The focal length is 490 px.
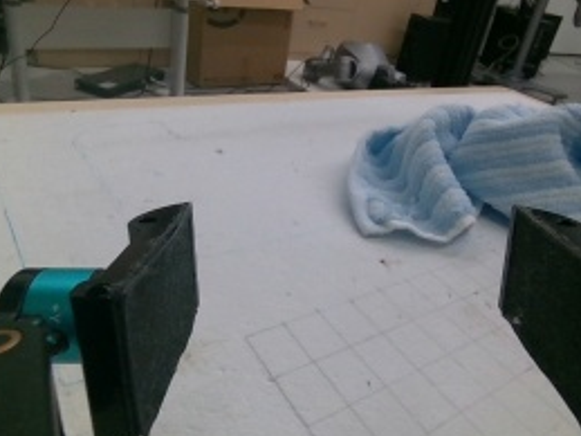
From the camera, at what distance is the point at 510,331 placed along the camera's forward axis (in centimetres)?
24.0

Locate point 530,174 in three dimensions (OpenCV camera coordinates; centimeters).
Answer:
(16.5, -3.0, 32.9)

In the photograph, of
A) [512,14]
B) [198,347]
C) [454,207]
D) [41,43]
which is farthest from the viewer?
[512,14]

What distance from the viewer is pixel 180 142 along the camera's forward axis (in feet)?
1.203

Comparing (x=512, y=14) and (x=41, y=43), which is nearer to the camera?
(x=41, y=43)

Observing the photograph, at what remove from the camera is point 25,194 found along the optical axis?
0.906 ft

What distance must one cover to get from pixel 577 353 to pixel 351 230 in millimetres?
221

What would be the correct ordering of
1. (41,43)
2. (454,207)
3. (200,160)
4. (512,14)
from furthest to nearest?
(512,14) → (41,43) → (200,160) → (454,207)

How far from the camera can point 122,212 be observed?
0.903 ft

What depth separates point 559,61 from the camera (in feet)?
13.742

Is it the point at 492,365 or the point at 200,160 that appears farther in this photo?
the point at 200,160

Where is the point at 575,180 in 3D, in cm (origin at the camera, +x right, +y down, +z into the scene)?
(19.4, -2.5, 32.4)

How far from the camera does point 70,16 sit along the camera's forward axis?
5.613 ft

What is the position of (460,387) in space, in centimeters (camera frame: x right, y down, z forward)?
(7.2, 7.2, 20.4)

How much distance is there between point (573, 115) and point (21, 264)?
35.1 cm

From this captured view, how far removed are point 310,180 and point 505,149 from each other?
0.138 metres

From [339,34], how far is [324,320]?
9.975ft

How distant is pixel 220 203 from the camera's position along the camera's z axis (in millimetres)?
302

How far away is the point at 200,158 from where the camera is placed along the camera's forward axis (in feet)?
1.149

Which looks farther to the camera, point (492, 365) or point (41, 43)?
point (41, 43)

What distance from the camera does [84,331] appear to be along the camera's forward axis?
0.223 ft

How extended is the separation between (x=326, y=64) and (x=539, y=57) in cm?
194.8

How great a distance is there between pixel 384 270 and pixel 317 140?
0.177m
